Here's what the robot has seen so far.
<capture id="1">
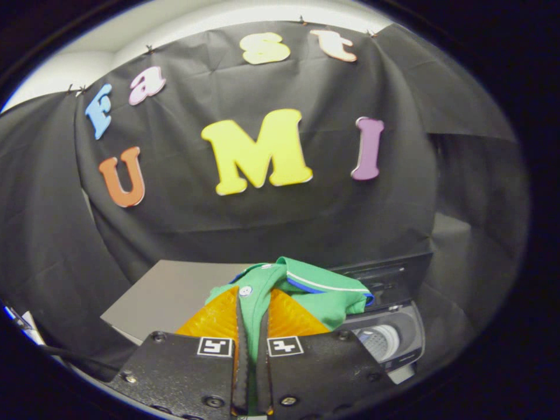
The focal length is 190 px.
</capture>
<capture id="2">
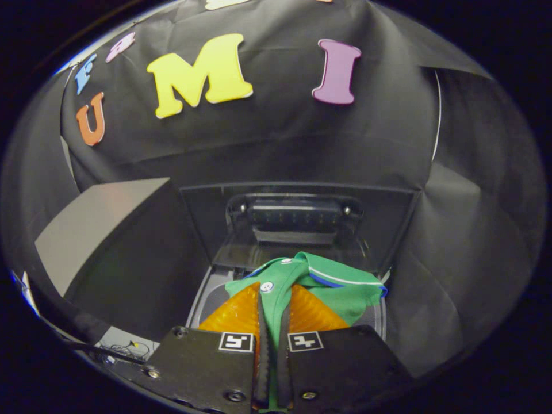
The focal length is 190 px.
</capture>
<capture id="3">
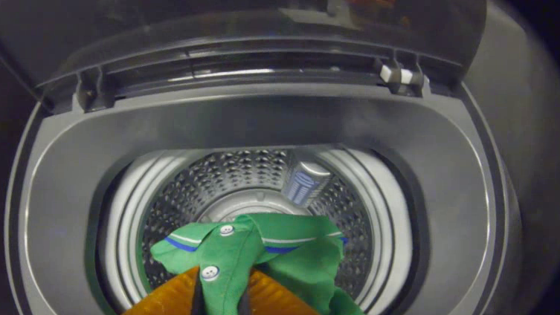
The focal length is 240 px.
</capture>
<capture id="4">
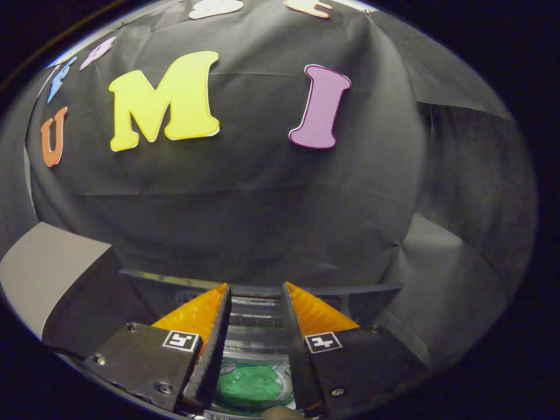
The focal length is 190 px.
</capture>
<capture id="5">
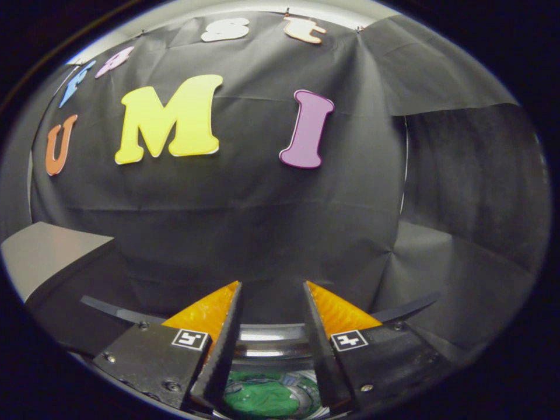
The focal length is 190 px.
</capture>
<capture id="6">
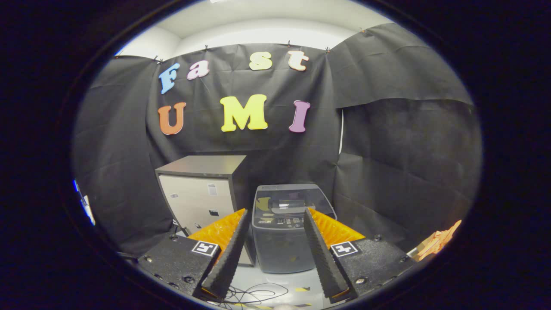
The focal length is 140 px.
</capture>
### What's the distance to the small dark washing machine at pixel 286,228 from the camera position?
504 mm

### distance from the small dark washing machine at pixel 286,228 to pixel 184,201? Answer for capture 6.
500 mm

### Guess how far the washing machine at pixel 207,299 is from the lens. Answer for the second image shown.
322 mm

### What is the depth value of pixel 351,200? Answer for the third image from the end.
596 mm

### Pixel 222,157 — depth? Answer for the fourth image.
481 mm

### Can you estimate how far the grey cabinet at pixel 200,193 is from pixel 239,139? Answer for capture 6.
636 mm

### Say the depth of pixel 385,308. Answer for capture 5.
525 mm

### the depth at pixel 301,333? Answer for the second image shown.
65 mm

